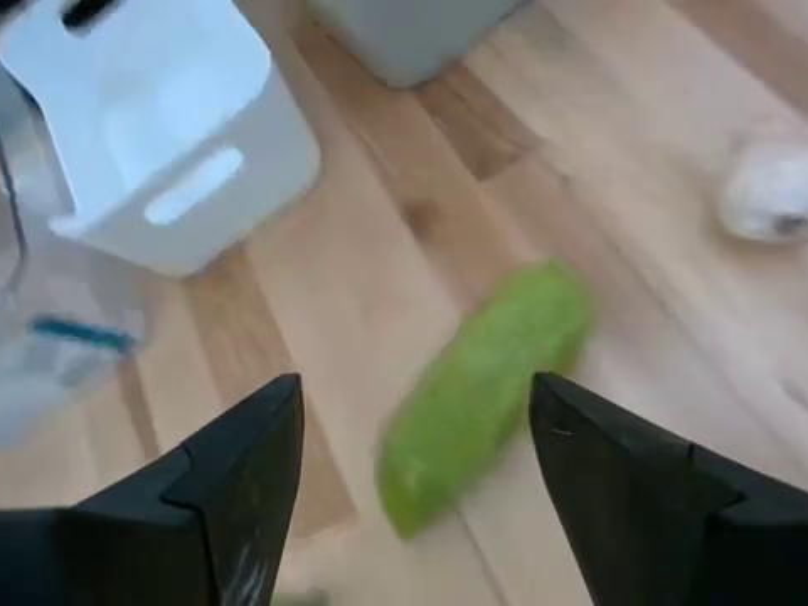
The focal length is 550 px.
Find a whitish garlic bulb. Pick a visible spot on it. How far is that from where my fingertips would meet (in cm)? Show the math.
Where the fingertips would meet: pixel (420, 399), depth: about 10.9 cm
Whitish garlic bulb: pixel (788, 179), depth: about 19.8 cm
Ahead = object depth - fingertip depth = 19.8 - 10.9 = 8.9 cm
Right of the fingertips: about 14.4 cm
Down from the fingertips: about -6.5 cm
Total distance = sqrt(ahead^2 + right^2 + down^2) = sqrt(8.9^2 + 14.4^2 + (-6.5)^2) = 18.1 cm
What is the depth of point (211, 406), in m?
0.296
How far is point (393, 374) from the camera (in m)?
0.266
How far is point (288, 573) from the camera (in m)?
0.252
